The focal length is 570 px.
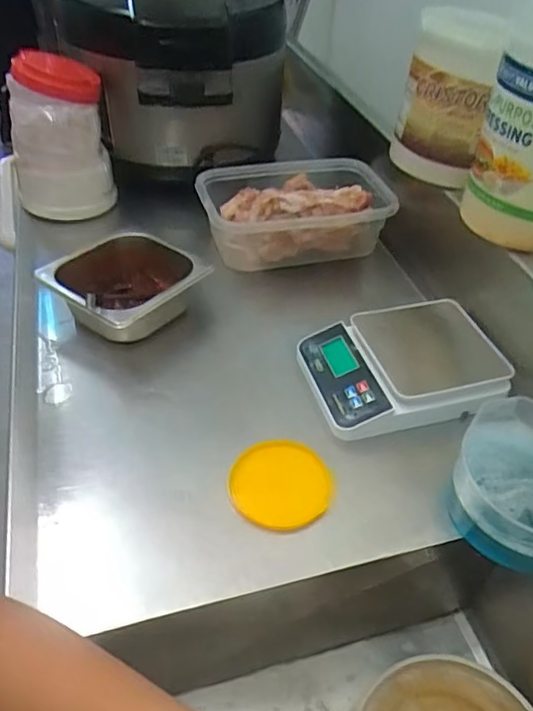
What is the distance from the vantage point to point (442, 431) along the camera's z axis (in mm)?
646

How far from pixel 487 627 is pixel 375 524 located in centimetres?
25.5

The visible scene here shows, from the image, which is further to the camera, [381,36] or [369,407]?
[381,36]

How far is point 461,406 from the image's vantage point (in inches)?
25.10

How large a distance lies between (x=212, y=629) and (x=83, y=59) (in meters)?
0.79

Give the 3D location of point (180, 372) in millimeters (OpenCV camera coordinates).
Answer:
(-104, 21, 697)

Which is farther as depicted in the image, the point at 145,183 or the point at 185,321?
the point at 145,183

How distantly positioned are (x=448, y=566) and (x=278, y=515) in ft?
0.65

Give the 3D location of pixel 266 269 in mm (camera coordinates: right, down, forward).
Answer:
(1, -128, 867)

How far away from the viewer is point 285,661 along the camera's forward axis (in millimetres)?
641

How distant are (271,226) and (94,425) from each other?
0.36 metres

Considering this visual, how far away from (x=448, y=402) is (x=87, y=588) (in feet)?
1.35

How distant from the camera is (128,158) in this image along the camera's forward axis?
3.179ft

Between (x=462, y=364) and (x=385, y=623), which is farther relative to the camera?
(x=462, y=364)

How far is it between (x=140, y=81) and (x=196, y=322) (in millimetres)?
353

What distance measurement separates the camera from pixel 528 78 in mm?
541

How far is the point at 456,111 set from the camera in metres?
0.68

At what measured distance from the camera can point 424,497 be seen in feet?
1.93

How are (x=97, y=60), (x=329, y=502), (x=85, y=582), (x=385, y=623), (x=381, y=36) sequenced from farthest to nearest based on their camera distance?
(x=381, y=36), (x=97, y=60), (x=385, y=623), (x=329, y=502), (x=85, y=582)

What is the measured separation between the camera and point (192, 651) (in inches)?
21.74

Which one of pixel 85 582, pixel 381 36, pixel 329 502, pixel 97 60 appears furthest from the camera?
pixel 381 36

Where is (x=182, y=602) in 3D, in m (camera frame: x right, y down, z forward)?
(-0.073, 0.214, 0.491)

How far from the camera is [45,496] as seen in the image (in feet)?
1.86
